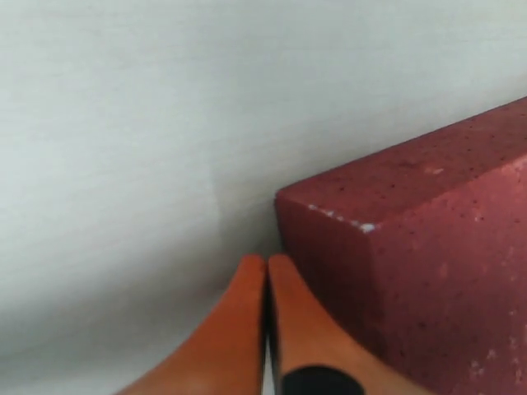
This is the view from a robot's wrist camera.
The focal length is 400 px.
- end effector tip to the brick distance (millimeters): 44
